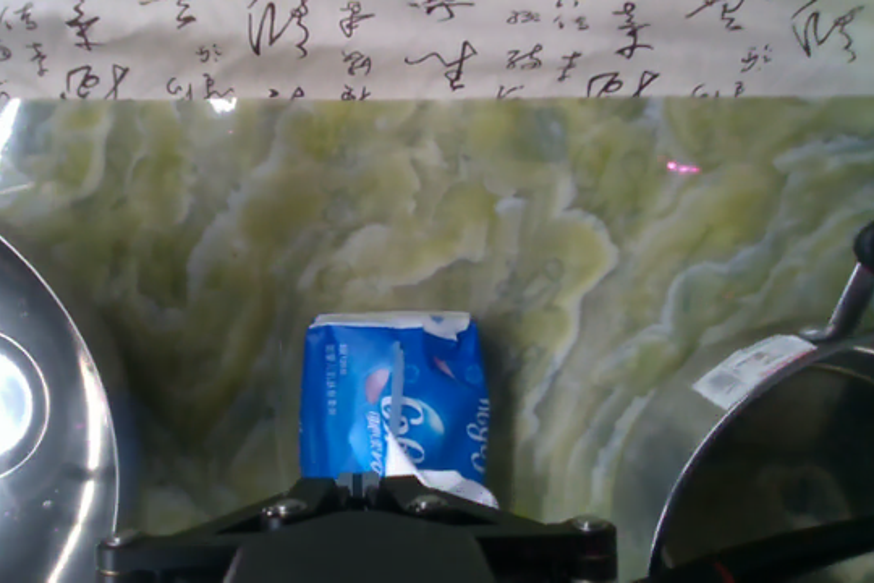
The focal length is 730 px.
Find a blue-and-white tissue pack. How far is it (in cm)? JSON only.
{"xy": [395, 412], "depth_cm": 39.6}
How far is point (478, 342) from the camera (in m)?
0.41
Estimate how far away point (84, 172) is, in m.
0.44
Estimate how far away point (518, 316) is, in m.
0.44
